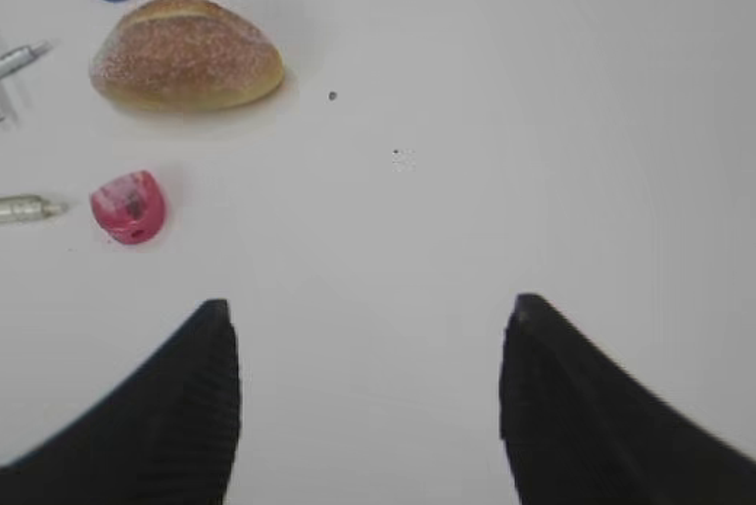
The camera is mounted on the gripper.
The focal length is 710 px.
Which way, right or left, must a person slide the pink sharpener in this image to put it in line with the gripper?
Right
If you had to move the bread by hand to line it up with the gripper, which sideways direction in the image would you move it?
Right
